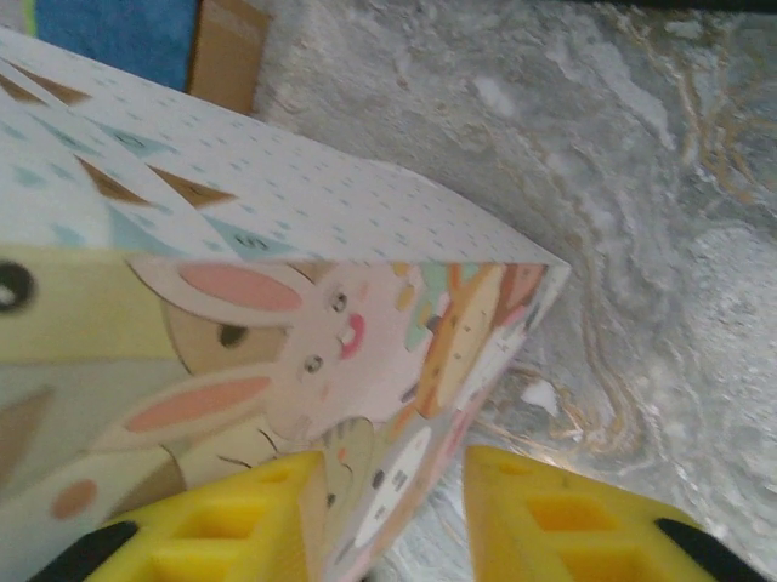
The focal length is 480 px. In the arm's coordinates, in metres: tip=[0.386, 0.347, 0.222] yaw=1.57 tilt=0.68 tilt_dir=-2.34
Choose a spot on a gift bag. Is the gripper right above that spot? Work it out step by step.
Gift bag: pixel (233, 294)
Where the gripper would land: (571, 355)
Error right in the picture ≈ -0.005 m
Error up in the picture ≈ 0.035 m
Picture right, in the arm's axes = (cos(yaw), sin(yaw)) = (cos(1.57), sin(1.57)) = (0.001, 1.000)
Picture up, in the arm's axes = (-sin(yaw), cos(yaw)) = (-1.000, 0.001)
Move = error right × picture right + error up × picture up = -0.005 × (0.001, 1.000) + 0.035 × (-1.000, 0.001) = (-0.035, -0.005) m
Target = tip + move = (0.386, 0.347) + (-0.035, -0.005) = (0.351, 0.342) m
Distance to move = √((-0.035)² + (-0.005)²) = 0.035 m
Lined up (within 0.02 m)? 0.035 ≥ 0.02, so no
